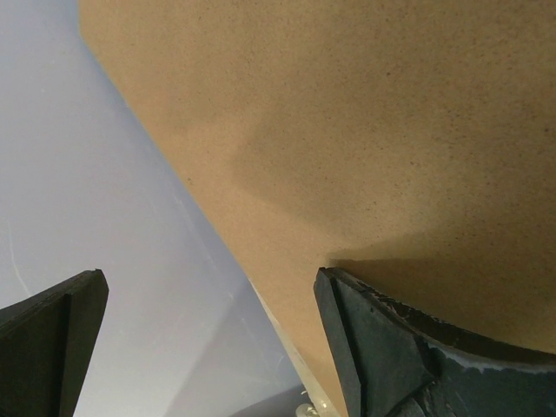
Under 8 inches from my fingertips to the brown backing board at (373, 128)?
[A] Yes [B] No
[A]
